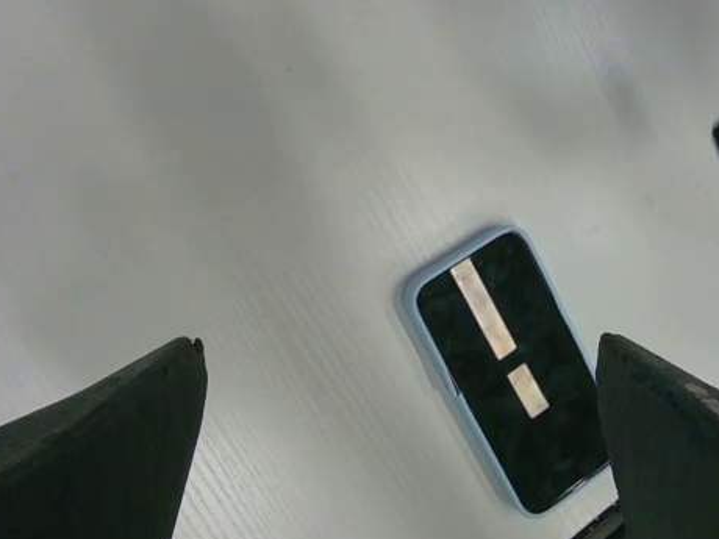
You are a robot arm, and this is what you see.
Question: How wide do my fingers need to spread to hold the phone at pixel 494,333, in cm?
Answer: 7.6 centimetres

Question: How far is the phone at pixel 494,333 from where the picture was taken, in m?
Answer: Estimated at 0.347 metres.

